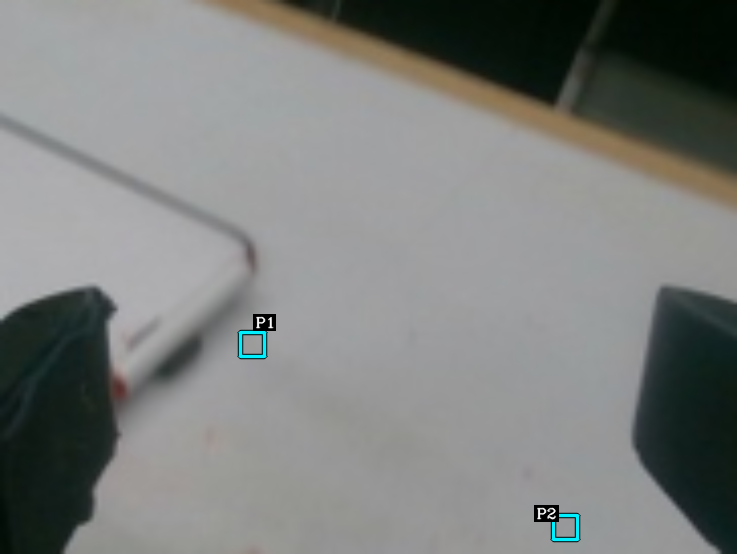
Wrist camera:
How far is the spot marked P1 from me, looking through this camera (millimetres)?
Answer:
267
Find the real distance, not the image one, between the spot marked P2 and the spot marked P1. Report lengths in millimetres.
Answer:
119
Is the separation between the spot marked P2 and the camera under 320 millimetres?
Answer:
yes
